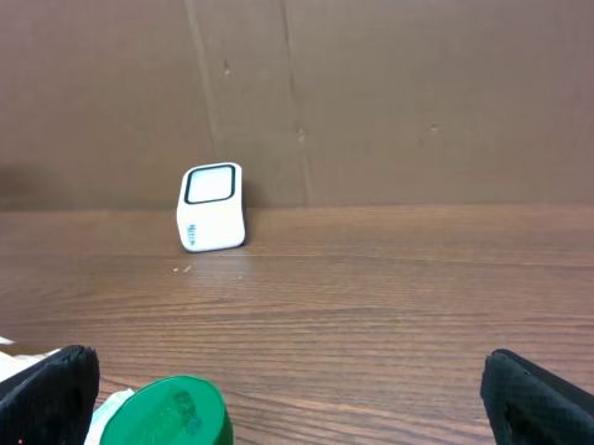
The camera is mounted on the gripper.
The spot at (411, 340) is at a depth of 35.6 cm.
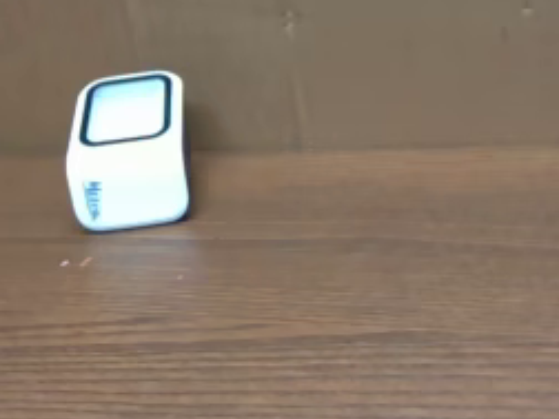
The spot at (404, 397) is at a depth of 36.3 cm.
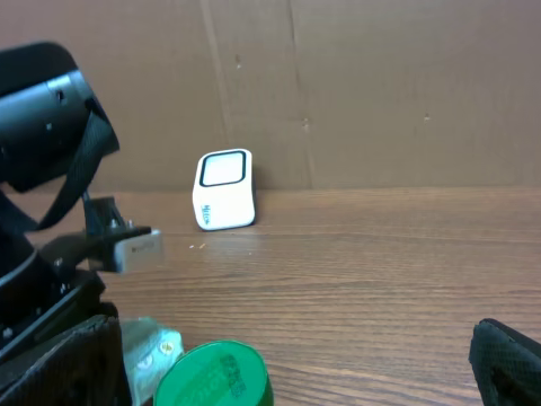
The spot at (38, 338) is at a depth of 19.8 cm.
